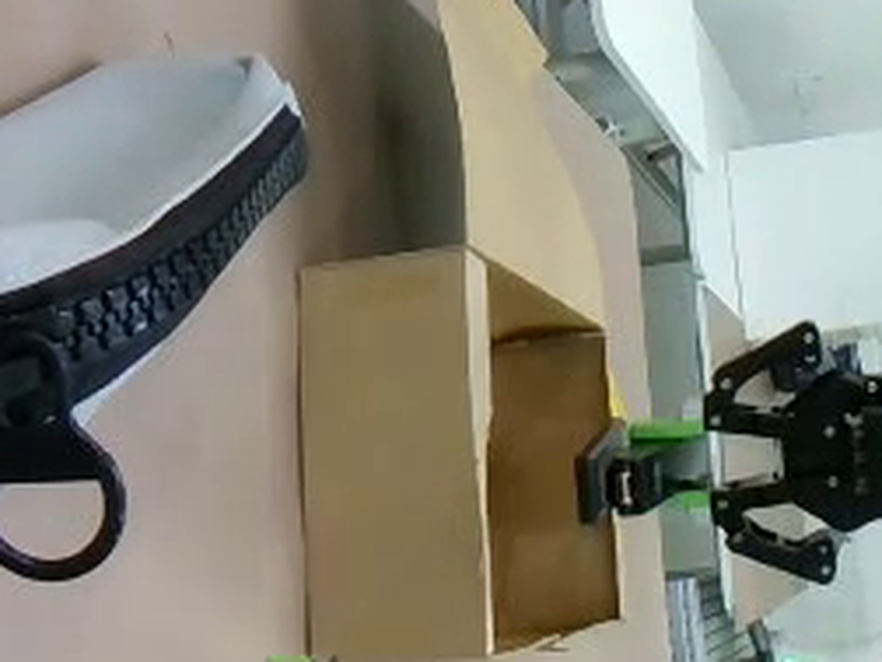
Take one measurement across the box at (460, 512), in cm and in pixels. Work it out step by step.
Physical span ≈ 17.7 cm
Opposite edges: (446, 251), (468, 657)
Span in the image = √((468 - 446)² + (657 - 251)²) = 407 px
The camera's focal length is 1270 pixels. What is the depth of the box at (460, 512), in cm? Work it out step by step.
Distance = focal length × physical span / span in the image = 1270 × 17.7 / 407 = 55.2 cm
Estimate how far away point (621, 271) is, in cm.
117.2
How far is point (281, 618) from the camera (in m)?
0.517
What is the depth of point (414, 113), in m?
0.733
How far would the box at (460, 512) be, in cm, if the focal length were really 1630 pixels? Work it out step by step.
Distance = focal length × physical span / span in the image = 1630 × 17.7 / 407 = 70.9 cm
